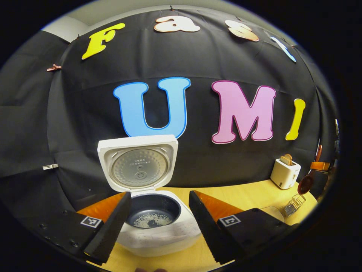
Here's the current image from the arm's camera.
Query: How far away from the viewer does the open rice cooker at pixel (153, 223) sit? A rough figure will do. Tell me briefly.
Result: Roughly 13 inches.
Query: From the camera, how far is the point at (201, 78)? A rough figure will do. Tell me briefly.
Result: Around 17 inches.
Query: What's the camera's distance to the point at (94, 98)? A rough figure will do. Tell me briefly.
Result: Roughly 18 inches.
Query: the point at (150, 166) vs the point at (188, 103), which is further away
Tell me briefly.
Result: The point at (188, 103) is more distant.
Query: For this image, determine the depth of the point at (178, 138). A rough figure will do. Tell me briefly.
Result: Approximately 20 inches.
Query: Could you work out the distance between the open rice cooker at pixel (153, 223) and the point at (94, 98)? A rough figure will do. Tell me briefly.
Result: About 27 inches apart.
Query: At what distance from the camera does the point at (226, 60) appear? A rough figure will do. Tell me briefly.
Result: Roughly 16 inches from the viewpoint.
